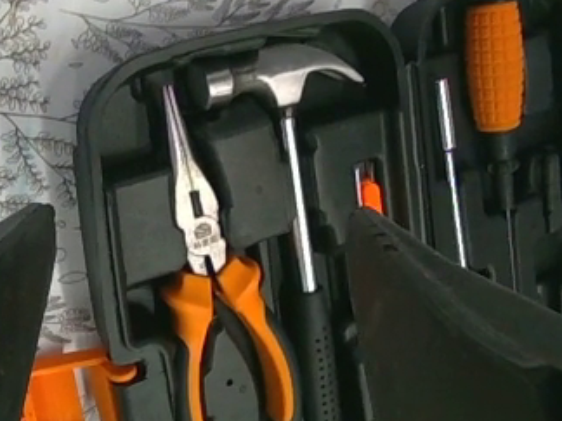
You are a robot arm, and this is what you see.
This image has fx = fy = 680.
Q: To pass between the hammer at column 276, row 73 and the thick screwdriver at column 493, row 49 without going around either, which side of the thick screwdriver at column 493, row 49 should the fingers skim past, left or right? Answer in JSON.
A: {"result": "left"}
Q: Listing the thick screwdriver at column 493, row 49 and the hammer at column 276, row 73 by position from left to right, someone accidentally reversed the order. Which ended up first, the thick screwdriver at column 493, row 49 or the hammer at column 276, row 73? Answer in JSON.
A: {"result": "the thick screwdriver"}
